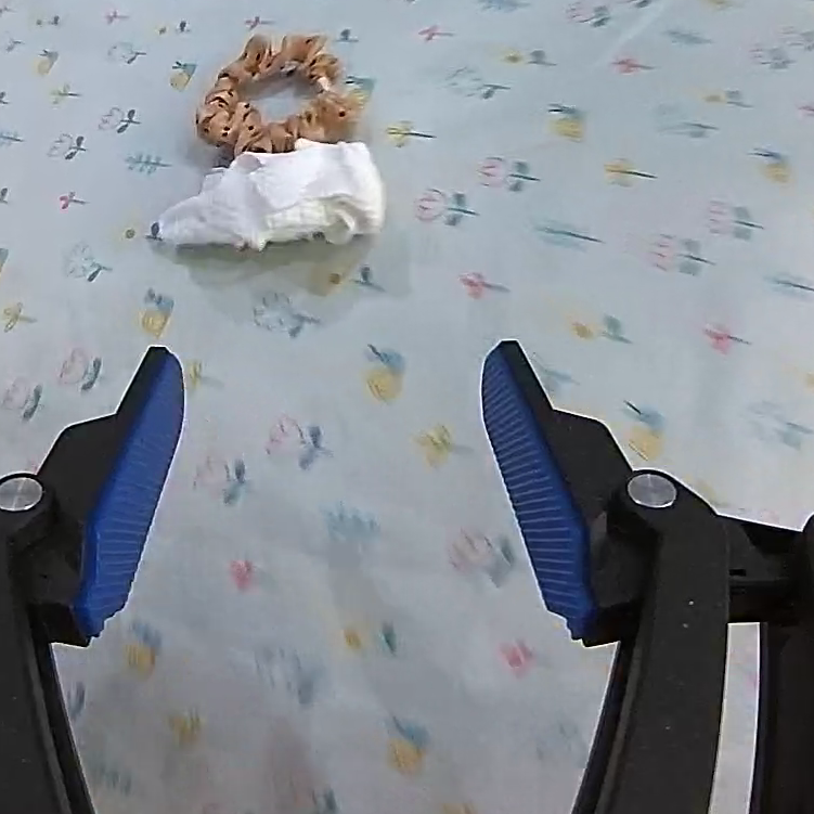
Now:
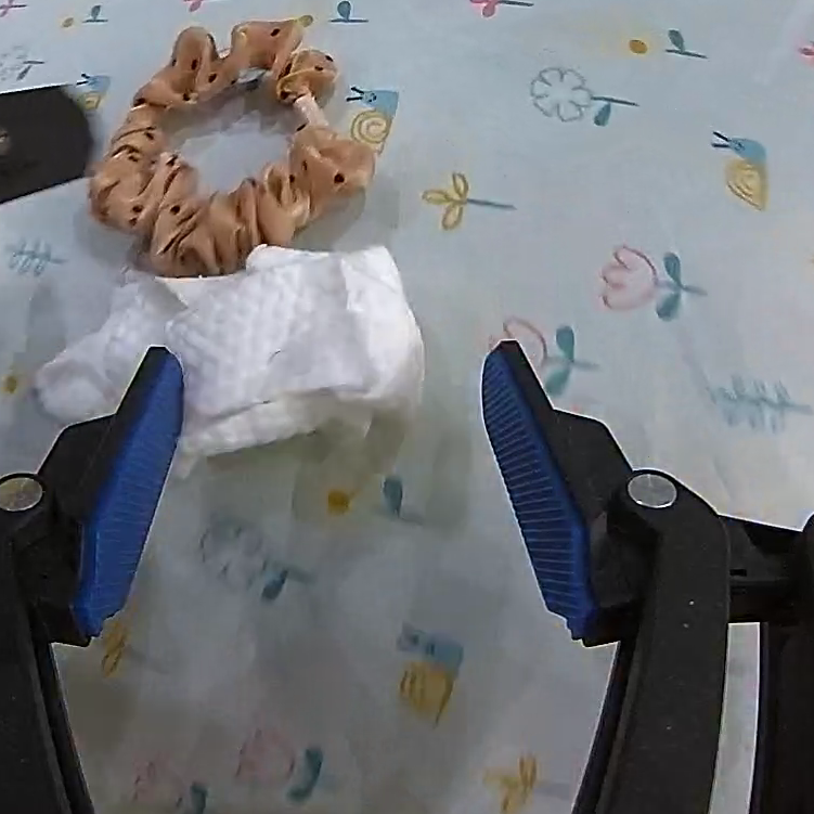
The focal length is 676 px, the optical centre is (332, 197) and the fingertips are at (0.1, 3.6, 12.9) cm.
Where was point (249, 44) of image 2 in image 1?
[292, 48]
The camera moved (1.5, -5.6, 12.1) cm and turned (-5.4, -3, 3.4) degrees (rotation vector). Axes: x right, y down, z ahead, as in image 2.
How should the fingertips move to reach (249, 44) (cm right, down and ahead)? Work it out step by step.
In image 1: (292, 48)
Lens distortion: small
Corrected for the turn = (292, 48) rotated by (5.4, 3, -3.4) degrees = (316, -18)
Shift in x = 316 − 249 = 67 px
Pixels from centre = 316 − 332 = -16 px
Depth = (focal length × move right − pixels from centre × move ahead) ÷ shift = (676 × 1.5 − (-16) × 12.1) ÷ 67 = (1014 − (-193.6)) ÷ 67 = 1207.6 ÷ 67 = 18.0 cm
Right of the camera = (x − centre x) × depth ÷ focal length = (249 − 332) × 18.0 ÷ 676 = -2.2 cm
Down from the camera = (y − centre y) × depth ÷ focal length = (44 − 197) × 18.0 ÷ 676 = -4.1 cm
Offset = (right, down, depth) − fingertips = (-2.2, -4.1, 18.0) − (0.1, 3.6, 12.9) = (-2.3, -7.7, 5.1) cm
Is that point where the fingertips would close? no
